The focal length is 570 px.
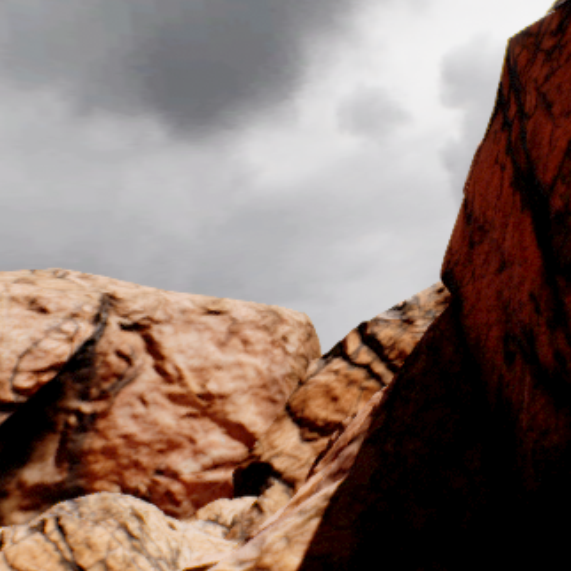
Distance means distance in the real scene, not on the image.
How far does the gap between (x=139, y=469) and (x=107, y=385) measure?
18.5ft

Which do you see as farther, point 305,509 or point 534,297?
point 305,509

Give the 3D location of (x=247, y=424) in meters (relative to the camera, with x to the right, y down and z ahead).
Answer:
(-2.14, 9.22, 39.37)

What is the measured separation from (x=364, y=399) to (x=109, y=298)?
18770 millimetres

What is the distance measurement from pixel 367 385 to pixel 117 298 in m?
18.3

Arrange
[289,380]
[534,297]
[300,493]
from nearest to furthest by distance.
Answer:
1. [534,297]
2. [300,493]
3. [289,380]

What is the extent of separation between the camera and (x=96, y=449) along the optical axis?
37.2 meters

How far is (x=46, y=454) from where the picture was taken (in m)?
36.7

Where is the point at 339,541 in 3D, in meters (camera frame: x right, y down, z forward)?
(1.02, 4.41, 9.96)

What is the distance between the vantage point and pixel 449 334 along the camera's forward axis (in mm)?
12449

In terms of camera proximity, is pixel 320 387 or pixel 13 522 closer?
pixel 13 522

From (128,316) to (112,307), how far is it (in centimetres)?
119

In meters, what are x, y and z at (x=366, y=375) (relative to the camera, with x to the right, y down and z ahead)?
(5.70, 6.02, 38.22)

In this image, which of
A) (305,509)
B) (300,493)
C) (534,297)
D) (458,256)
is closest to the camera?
(534,297)

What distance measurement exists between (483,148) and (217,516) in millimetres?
25215

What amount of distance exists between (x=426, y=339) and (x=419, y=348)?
27 cm

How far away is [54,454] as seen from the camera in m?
36.8

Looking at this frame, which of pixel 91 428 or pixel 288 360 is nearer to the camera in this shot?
pixel 91 428

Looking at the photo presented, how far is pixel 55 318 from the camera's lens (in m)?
38.4

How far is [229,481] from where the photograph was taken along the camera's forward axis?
3764 centimetres

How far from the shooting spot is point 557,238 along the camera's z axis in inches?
330

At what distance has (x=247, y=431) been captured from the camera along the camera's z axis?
39161mm

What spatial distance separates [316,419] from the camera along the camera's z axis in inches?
1491
